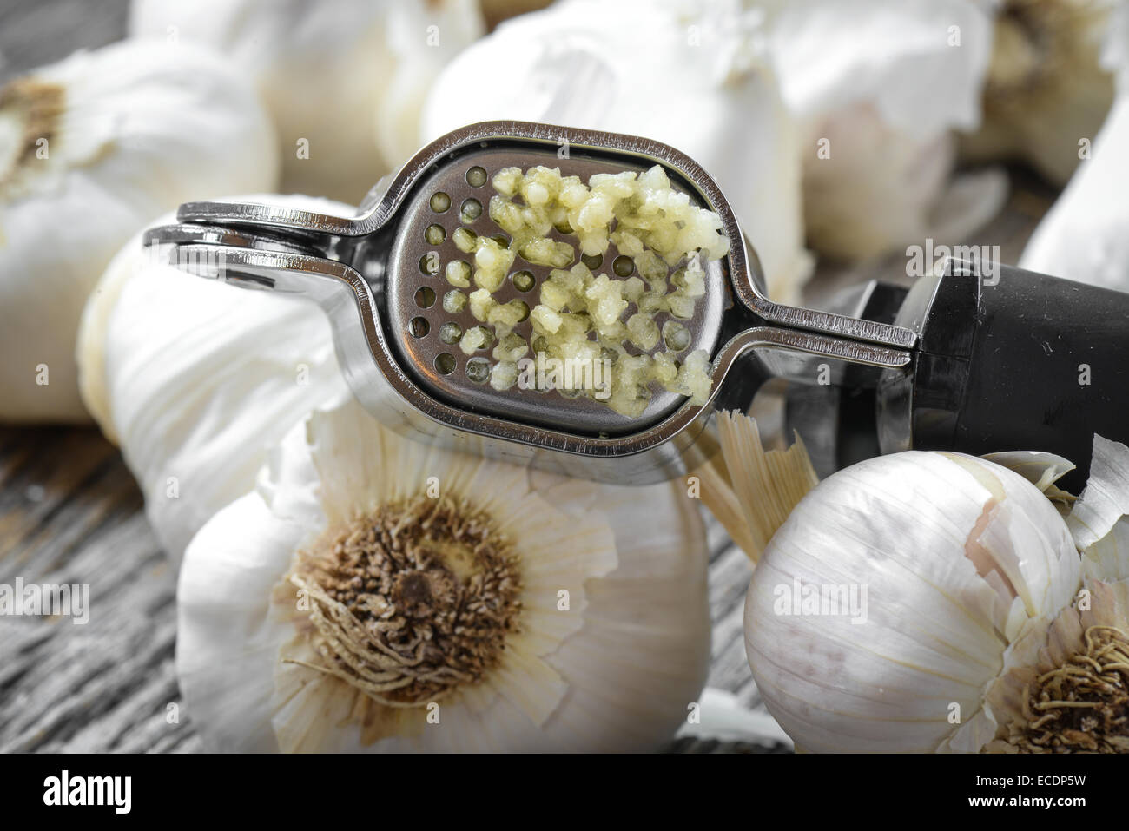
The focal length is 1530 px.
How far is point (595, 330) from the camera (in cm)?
14.6
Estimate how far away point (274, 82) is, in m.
0.22
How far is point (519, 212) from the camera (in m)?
0.14
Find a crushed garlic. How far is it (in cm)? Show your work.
Location: (588, 293)
Endpoints: (458, 230), (692, 314)
Span in pixels = sqrt((692 - 458)^2 + (314 - 230)^2) = 249 px
True span ≈ 2.4 cm
Distance from the camera = focal length * true span / span in pixels = 1530 * 2.4 / 249 = 14.7 cm
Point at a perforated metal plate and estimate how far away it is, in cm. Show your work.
Location: (432, 288)
Endpoints: (398, 224), (682, 397)
Span in pixels = sqrt((682 - 398)^2 + (397 - 224)^2) = 333 px
True span ≈ 3.2 cm
Distance from the camera = focal length * true span / span in pixels = 1530 * 3.2 / 333 = 14.7 cm
